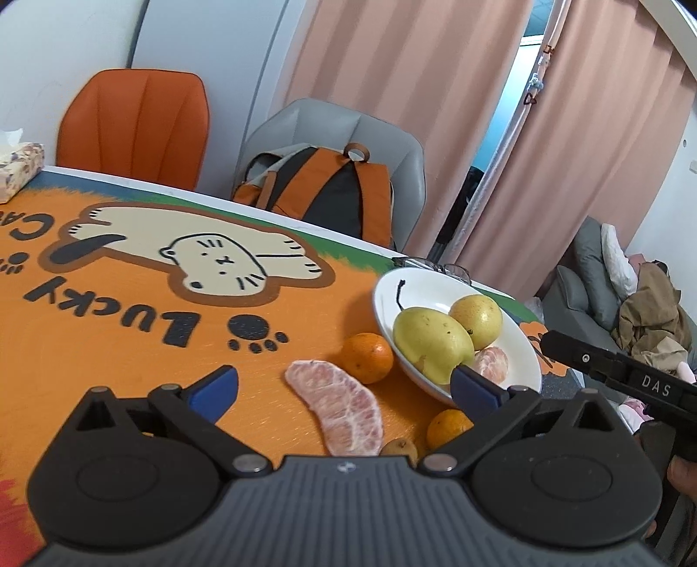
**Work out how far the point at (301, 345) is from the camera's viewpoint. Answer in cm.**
approx. 27.8 cm

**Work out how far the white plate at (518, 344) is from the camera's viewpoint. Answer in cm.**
approx. 34.1 cm

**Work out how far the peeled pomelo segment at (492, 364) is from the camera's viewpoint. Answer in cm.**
approx. 30.2 cm

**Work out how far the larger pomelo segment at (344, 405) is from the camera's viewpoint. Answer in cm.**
approx. 22.2 cm

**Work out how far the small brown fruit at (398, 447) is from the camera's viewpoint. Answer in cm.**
approx. 19.8 cm

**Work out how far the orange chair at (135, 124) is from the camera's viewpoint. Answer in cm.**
approx. 71.7 cm

